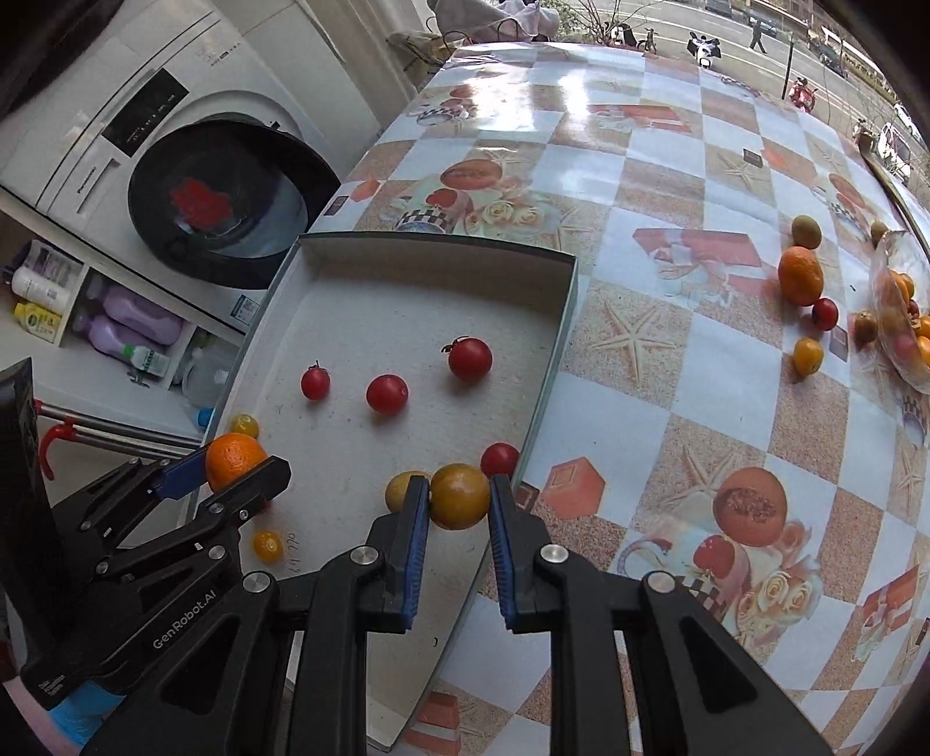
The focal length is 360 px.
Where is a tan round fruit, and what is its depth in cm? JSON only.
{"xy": [460, 492], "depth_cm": 10.4}
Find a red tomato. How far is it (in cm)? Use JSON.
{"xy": [385, 395], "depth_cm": 18.9}
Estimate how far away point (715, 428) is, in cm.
15.1
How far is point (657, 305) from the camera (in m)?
0.177
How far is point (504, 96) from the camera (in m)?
0.272
